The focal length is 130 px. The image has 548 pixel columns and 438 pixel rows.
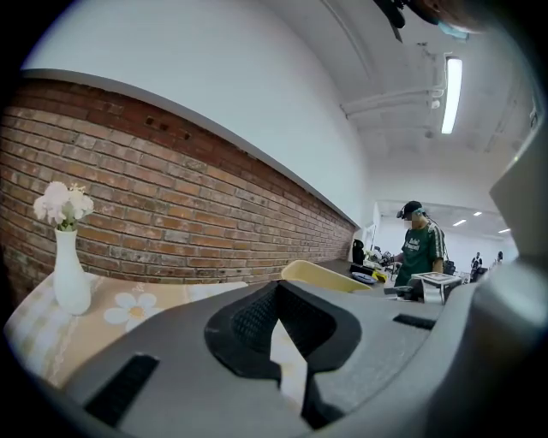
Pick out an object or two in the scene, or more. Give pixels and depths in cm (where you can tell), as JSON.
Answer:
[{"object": "person", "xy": [420, 250]}, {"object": "container", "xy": [323, 275], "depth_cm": 24.9}]

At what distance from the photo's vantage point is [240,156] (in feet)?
2.29

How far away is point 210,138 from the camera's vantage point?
1.864 feet

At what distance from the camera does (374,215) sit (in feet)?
8.35

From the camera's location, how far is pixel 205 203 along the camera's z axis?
0.61 meters

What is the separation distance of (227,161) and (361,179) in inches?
95.61

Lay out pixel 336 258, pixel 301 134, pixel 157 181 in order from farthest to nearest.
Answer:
1. pixel 336 258
2. pixel 301 134
3. pixel 157 181

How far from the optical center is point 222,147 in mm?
620

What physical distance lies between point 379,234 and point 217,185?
14.569 feet

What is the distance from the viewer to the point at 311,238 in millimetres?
1335

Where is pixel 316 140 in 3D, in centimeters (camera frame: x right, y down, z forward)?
(34.7, -66.0, 97.9)

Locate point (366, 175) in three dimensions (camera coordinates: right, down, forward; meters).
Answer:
(2.036, -0.944, 2.462)

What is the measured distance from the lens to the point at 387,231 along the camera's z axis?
317.1 cm

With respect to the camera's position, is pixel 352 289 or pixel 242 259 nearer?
pixel 352 289

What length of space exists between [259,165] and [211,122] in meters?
0.40

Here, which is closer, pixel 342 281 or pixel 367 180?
pixel 342 281

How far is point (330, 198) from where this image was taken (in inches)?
48.65

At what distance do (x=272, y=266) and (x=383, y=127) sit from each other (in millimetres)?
2870
